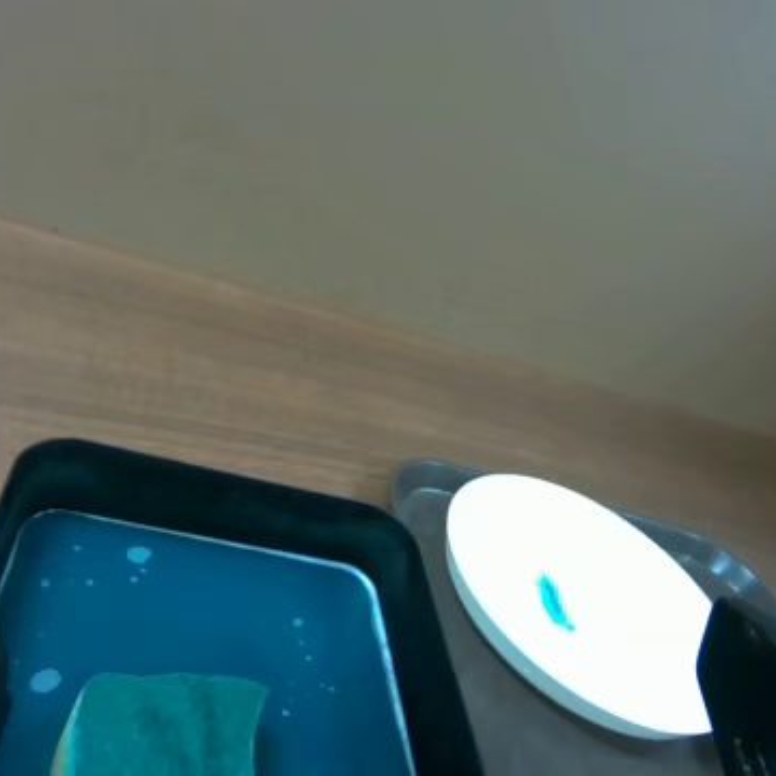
A card covers exactly one half of the image, left or right. Which half must it be if the green sponge is hidden? Return JSON. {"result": "left"}
Suppose the green sponge gets bumped leftward in the photo. Does that move it toward the centre? Return JSON. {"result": "no"}
